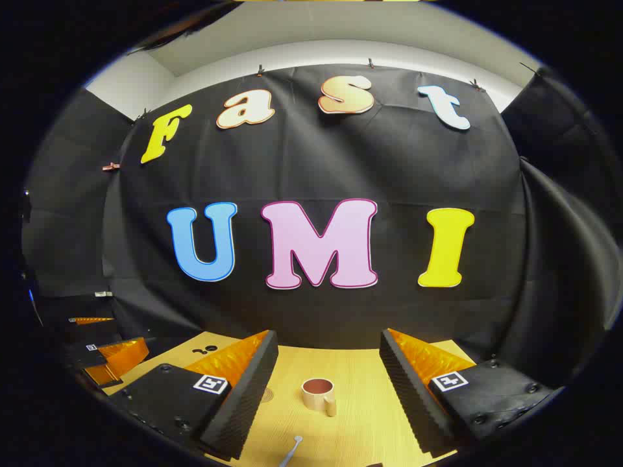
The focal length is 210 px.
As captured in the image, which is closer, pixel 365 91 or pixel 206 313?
pixel 365 91

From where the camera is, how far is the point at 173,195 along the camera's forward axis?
2.207 feet

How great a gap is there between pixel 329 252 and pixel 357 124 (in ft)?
1.589

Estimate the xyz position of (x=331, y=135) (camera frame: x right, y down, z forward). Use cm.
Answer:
(6.1, -36.3, 60.8)

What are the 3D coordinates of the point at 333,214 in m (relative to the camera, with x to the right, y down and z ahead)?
(0.064, -0.065, 0.616)

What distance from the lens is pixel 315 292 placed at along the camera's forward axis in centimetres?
64.4

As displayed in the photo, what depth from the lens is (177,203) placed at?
2.205 feet

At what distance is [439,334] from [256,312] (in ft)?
2.285

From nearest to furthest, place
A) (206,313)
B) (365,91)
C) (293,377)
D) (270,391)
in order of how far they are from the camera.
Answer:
(270,391) → (293,377) → (365,91) → (206,313)

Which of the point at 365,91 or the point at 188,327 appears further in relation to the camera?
the point at 188,327

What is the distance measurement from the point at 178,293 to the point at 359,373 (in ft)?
2.584

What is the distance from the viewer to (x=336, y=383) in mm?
468

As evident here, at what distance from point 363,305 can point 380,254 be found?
0.197 metres

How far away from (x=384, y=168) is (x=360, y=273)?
37.6cm

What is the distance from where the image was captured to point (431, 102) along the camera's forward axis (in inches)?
20.91

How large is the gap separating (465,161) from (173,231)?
110.2 centimetres

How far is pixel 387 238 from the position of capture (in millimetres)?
597

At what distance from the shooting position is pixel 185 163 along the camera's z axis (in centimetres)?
66.0

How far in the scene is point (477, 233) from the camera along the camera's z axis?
534mm

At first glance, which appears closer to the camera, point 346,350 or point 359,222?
point 359,222

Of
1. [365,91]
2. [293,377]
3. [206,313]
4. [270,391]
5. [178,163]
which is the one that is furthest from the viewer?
[206,313]

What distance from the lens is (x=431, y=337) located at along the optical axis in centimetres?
59.1

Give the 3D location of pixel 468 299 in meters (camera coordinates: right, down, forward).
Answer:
(0.552, 0.263, 0.550)
